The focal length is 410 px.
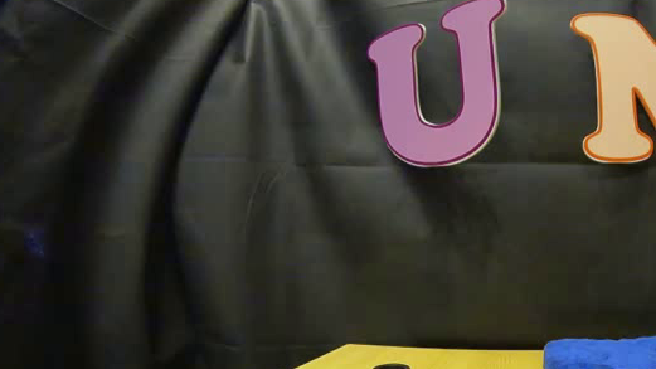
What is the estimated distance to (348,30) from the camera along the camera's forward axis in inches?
30.61

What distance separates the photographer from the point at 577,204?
52.1 cm

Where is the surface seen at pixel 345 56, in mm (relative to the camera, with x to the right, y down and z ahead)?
(13, -283, 764)

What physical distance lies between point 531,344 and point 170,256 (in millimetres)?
628

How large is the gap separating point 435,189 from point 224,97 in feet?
1.464

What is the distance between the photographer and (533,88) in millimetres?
579

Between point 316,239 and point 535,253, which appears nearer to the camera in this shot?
point 535,253

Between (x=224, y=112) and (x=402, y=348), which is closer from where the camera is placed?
(x=402, y=348)

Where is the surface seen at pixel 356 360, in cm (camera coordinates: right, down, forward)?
(2.8, 29.6, 55.9)

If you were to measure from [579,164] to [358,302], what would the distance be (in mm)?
454

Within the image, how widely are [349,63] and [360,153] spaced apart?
207 millimetres

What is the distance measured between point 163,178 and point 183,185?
0.045m

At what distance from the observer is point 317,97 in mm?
756

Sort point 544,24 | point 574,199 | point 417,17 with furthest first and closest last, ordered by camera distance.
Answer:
1. point 417,17
2. point 544,24
3. point 574,199

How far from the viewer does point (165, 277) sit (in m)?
0.639

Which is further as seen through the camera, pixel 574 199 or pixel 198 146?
pixel 198 146

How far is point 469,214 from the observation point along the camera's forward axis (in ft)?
1.990

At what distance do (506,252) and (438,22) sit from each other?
493 mm

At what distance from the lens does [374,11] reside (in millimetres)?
763

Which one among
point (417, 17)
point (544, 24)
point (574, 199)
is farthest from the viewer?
point (417, 17)

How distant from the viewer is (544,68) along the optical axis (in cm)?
57.5

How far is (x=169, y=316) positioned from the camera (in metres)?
0.626

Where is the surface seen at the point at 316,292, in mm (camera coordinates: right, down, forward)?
(-27, 210, 693)
